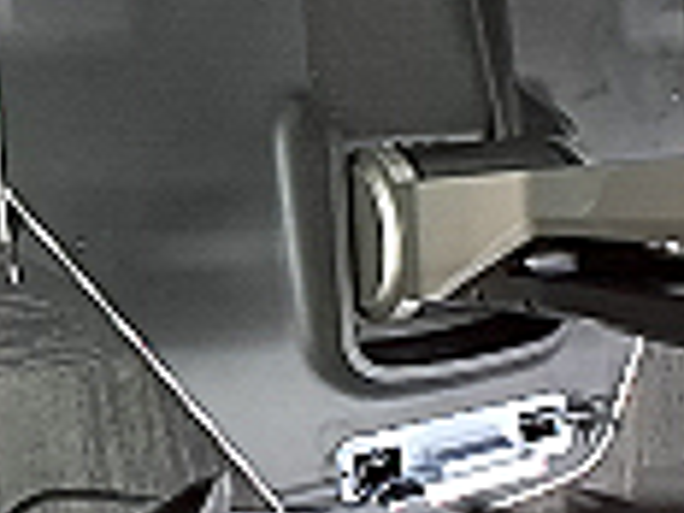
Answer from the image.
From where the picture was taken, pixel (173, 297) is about 368 millimetres away.
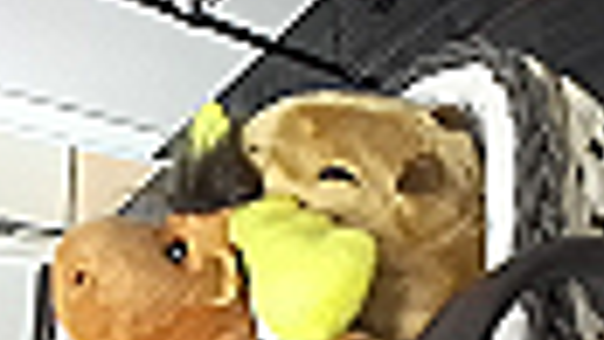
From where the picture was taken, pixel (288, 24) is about 1871 millimetres away.
